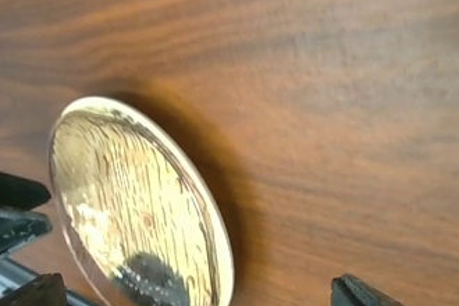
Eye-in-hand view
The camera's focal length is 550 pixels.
(1) Robot, how far are your fingertips from the ribbed gold-tan plate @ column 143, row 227? Roughly is fine. Spell it out.
Solution: eighteen centimetres
